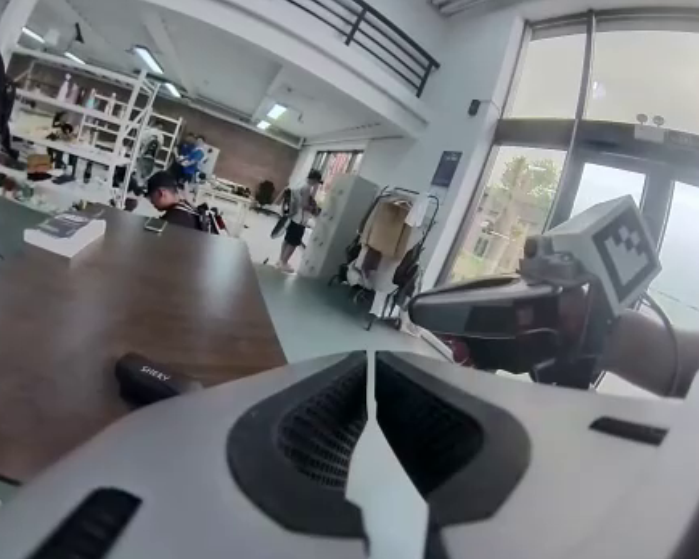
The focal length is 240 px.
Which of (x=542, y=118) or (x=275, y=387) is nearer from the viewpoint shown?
(x=275, y=387)

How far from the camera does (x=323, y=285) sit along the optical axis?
12.155 ft

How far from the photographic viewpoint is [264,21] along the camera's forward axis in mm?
1506

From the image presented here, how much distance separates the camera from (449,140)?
2.44 m

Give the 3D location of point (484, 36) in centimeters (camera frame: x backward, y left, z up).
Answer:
(-192.9, -179.4, 317.2)

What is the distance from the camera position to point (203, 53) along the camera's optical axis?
7.746 ft

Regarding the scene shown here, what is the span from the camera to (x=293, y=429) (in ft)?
0.24

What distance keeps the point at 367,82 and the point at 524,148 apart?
6.562 feet

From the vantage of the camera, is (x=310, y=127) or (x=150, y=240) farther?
(x=310, y=127)

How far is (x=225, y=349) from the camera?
55.0cm

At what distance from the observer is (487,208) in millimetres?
2540

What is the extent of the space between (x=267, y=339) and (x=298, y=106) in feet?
14.34

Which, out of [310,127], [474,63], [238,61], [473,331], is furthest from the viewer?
[310,127]

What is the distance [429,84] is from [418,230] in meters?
2.33

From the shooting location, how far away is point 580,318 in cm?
13.0

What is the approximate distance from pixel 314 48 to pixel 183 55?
266.7cm

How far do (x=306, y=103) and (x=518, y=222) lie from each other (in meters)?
3.73

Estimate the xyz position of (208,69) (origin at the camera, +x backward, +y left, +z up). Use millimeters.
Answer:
(-2857, 2513, 3398)

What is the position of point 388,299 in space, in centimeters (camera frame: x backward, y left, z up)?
(-255.5, -40.2, -21.7)

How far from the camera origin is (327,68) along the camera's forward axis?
1.99m

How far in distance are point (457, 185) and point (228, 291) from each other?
7.986 ft

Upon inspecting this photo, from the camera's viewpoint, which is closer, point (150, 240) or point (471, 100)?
point (150, 240)

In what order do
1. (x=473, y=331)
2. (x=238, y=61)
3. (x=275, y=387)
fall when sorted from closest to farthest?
(x=275, y=387) < (x=473, y=331) < (x=238, y=61)
